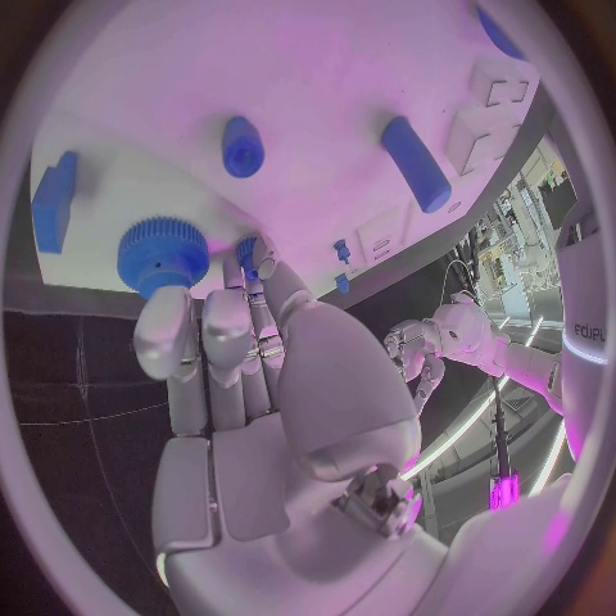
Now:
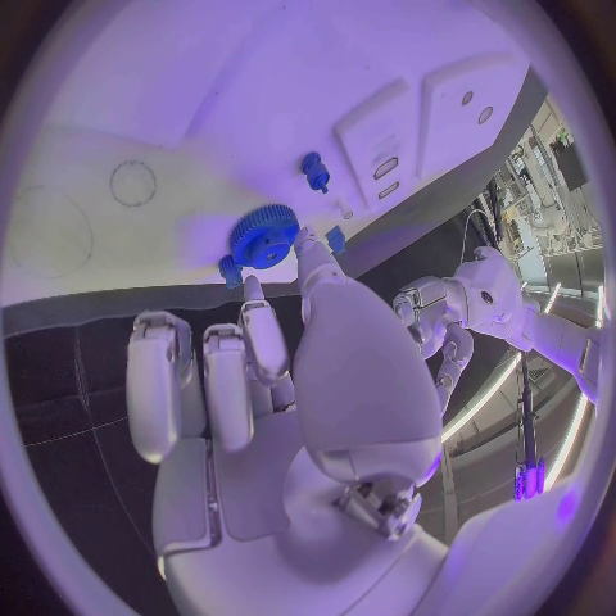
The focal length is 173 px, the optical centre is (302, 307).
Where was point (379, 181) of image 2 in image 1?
[376, 251]
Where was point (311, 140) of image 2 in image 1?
[343, 234]
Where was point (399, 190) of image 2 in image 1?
[389, 253]
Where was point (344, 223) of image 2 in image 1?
[349, 273]
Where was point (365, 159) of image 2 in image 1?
[370, 242]
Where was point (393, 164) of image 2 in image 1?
[386, 243]
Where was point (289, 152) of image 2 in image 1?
[331, 239]
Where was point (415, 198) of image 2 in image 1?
[400, 254]
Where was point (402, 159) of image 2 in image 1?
[392, 239]
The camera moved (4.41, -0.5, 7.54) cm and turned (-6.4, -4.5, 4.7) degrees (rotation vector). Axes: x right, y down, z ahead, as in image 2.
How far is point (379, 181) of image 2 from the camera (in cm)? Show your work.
Match in image 1: (376, 251)
Lens distortion: too large to triangulate
Depth ≈ 13.1 cm
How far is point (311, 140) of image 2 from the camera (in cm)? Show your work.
Match in image 1: (343, 234)
Lens distortion: too large to triangulate
Depth ≈ 8.2 cm
